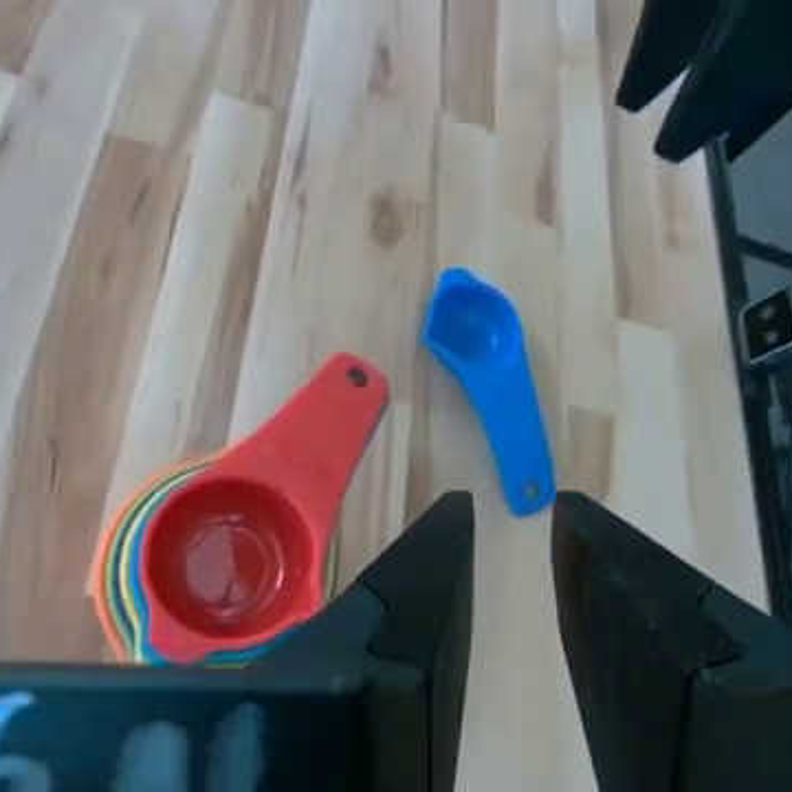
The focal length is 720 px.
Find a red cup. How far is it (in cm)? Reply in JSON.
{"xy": [238, 535], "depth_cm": 26.5}
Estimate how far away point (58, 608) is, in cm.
27.9
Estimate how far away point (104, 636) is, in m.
0.28
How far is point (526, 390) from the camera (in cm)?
38.4
